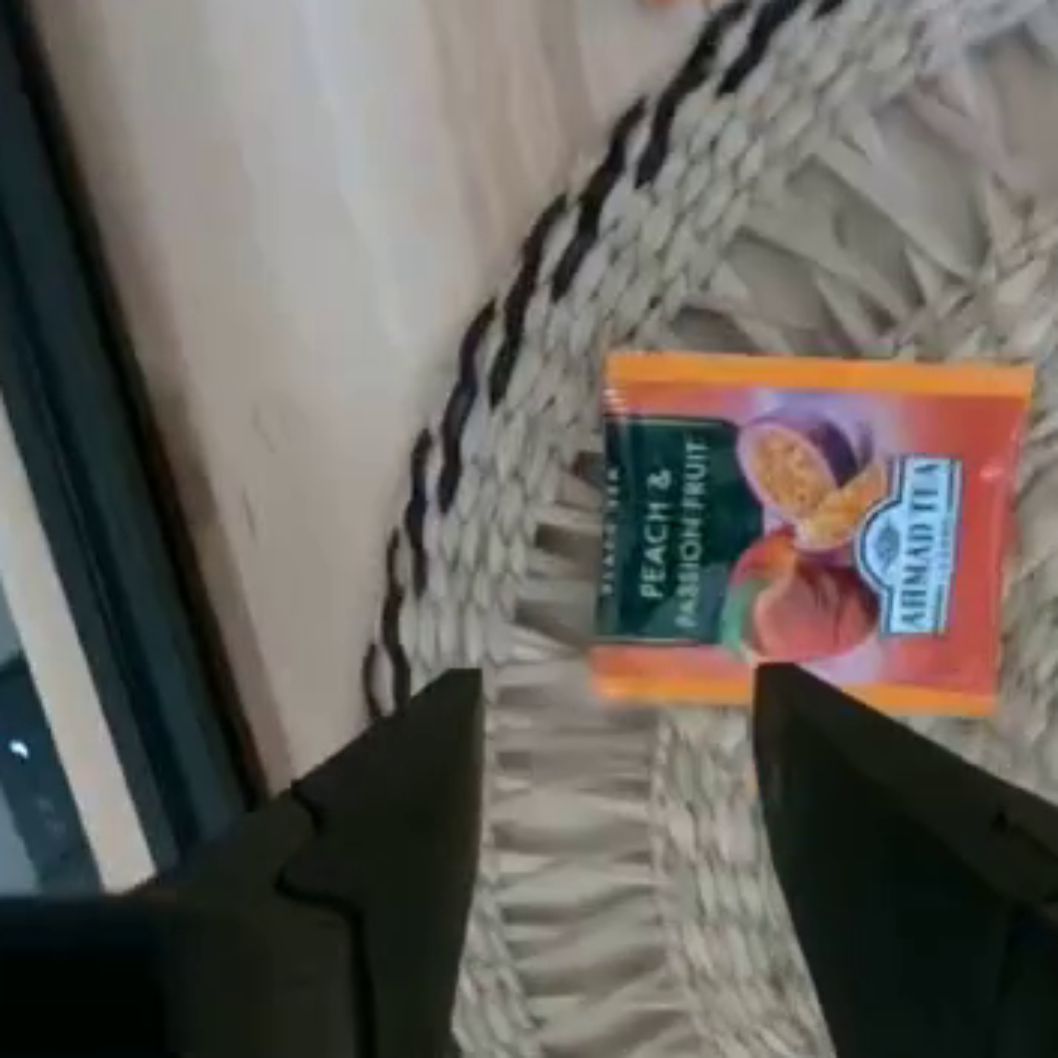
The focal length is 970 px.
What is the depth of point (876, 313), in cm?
17.8
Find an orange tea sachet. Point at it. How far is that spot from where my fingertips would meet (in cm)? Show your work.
Where the fingertips would meet: pixel (627, 716), depth ≈ 11.0 cm
Orange tea sachet: pixel (807, 475), depth ≈ 17.7 cm
Ahead = object depth − fingertip depth = 17.7 − 11.0 = 6.7 cm
Right of the fingertips ≈ 3.9 cm
Down from the fingertips ≈ -3.2 cm
Straight-line distance = √(ahead² + right² + down²) = √(6.7² + 3.9² + (-3.2)²) = 8.4 cm
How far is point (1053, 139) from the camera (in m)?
0.171
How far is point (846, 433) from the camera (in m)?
0.176
